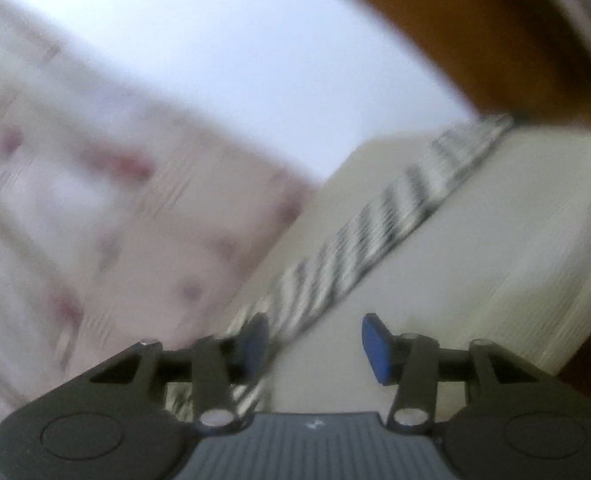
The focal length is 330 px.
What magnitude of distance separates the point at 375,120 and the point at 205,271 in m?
0.547

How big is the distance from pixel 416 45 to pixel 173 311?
3.018 ft

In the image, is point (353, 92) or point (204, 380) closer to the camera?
point (204, 380)

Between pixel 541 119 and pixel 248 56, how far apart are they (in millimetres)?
855

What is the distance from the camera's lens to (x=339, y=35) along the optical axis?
0.669 metres

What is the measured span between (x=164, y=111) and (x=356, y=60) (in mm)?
462

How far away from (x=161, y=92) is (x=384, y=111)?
528 mm

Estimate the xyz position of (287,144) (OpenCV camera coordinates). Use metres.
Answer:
(-0.019, -0.216, 0.723)

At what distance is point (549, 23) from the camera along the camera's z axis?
0.602m

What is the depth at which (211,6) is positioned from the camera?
61.6 cm

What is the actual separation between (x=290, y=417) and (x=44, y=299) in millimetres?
899

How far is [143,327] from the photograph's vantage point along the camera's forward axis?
76.9 centimetres

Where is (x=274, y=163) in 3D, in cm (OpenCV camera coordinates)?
(-4.9, -17.3, 72.7)

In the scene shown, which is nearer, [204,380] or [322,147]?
[204,380]

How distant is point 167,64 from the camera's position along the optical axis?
64.1 cm

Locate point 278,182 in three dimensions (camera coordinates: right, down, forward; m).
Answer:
(-0.040, -0.131, 0.738)

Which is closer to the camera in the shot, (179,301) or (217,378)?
(217,378)

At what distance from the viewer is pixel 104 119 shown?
62.9 cm

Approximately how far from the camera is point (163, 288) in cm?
76.9

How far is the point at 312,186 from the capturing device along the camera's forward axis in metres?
0.753

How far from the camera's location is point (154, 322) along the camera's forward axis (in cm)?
77.7
